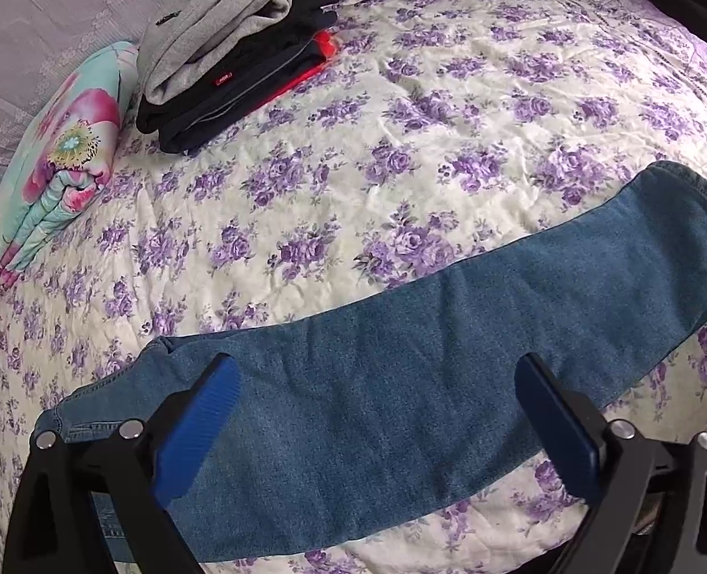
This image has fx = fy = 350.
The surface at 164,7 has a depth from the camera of 32 cm.
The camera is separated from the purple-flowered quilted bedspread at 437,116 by 30 cm.
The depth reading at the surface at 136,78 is 53 cm.
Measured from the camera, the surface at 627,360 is 15 cm away.
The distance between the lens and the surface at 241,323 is 27 cm.
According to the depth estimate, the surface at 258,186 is 33 cm from the camera.
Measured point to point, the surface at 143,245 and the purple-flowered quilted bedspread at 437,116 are 35 cm apart.
